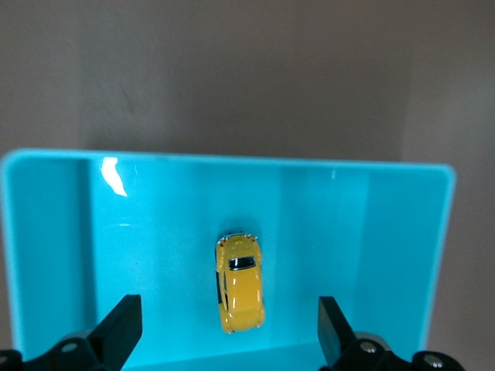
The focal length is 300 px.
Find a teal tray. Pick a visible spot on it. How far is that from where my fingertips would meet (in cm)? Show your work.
Where the fingertips would meet: pixel (231, 302), depth ~ 16.4 cm
Teal tray: pixel (104, 226), depth ~ 27.5 cm
Forward = object depth - fingertip depth = 27.5 - 16.4 = 11.1 cm
Right of the fingertips ~ -12.4 cm
Down from the fingertips ~ -2.8 cm
Total distance = sqrt(forward**2 + right**2 + down**2) = sqrt(11.1**2 + (-12.4)**2 + (-2.8)**2) = 16.9 cm
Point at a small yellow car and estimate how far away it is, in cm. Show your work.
Position in the image: (237, 253)
Edges: (237, 233), (242, 330)
Apparent span = sqrt((242 - 237)**2 + (330 - 233)**2) = 97 px
Real span ~ 9.6 cm
Distance = focal length * real span / apparent span = 300 * 9.6 / 97 = 29.7 cm
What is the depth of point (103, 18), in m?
0.25
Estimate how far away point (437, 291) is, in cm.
39.8
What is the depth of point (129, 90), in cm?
26.2
